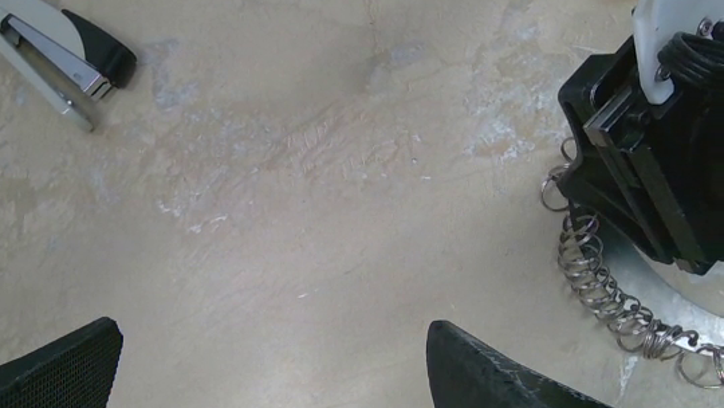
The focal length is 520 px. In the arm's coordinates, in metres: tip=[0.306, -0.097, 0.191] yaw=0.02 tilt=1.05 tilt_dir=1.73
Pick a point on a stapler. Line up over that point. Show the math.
Stapler: pixel (39, 40)
Where the gripper would land: (350, 341)
Gap right in the image ≈ -0.212 m
Gap up in the image ≈ 0.207 m
Image right, in the arm's axes = (cos(yaw), sin(yaw)) = (cos(0.02), sin(0.02)) = (1.000, 0.020)
Image up, in the arm's axes = (-sin(yaw), cos(yaw)) = (-0.020, 1.000)
Move = gap right · image right + gap up · image up = -0.212 · (1.000, 0.020) + 0.207 · (-0.020, 1.000) = (-0.216, 0.203) m
New position = tip + move = (0.306, -0.097) + (-0.216, 0.203) = (0.090, 0.106) m
Distance to move = √((-0.216)² + 0.203²) = 0.296 m
Lined up before the move (within 0.02 m)? 0.296 ≥ 0.02, so no
